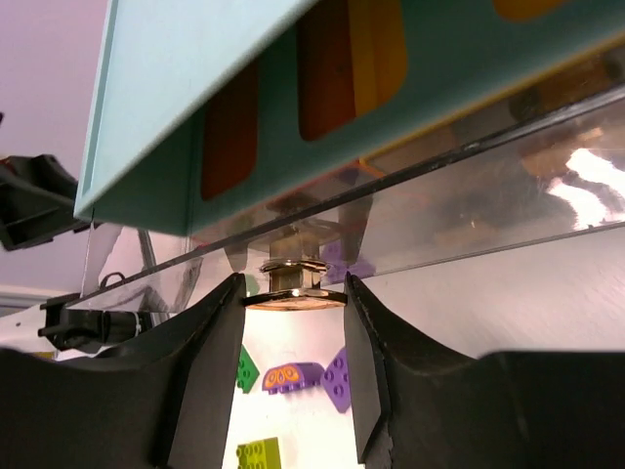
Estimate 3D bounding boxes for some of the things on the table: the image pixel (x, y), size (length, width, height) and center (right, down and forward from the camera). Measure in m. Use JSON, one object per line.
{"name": "purple toy block", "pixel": [292, 376], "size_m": [0.054, 0.024, 0.031], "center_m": [-0.017, 0.142, 0.376]}

